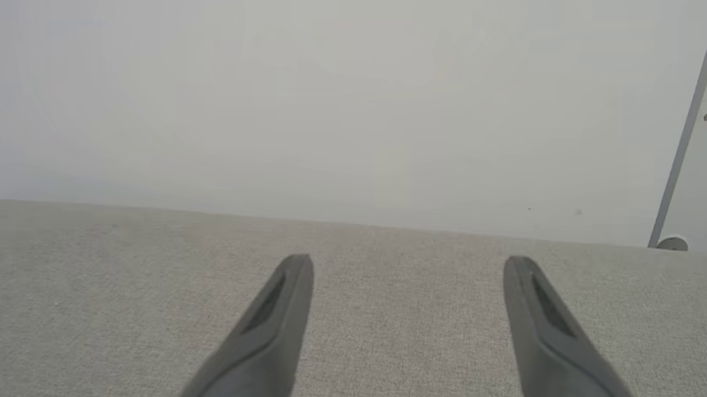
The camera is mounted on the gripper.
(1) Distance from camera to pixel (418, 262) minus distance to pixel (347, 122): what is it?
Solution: About -19.7 centimeters.
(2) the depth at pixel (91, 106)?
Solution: About 66.1 centimeters.
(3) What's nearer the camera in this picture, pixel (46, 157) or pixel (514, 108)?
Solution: Pixel (514, 108).
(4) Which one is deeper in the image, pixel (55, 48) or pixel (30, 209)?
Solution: Pixel (55, 48).
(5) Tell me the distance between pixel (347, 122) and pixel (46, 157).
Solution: About 42.8 centimeters.
